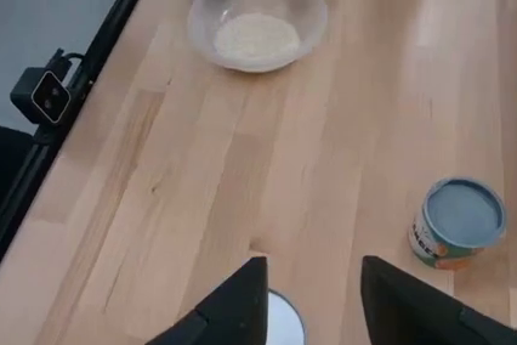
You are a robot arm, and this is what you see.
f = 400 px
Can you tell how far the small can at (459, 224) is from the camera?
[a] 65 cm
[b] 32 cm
[b] 32 cm
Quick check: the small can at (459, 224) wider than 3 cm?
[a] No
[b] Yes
[b] Yes
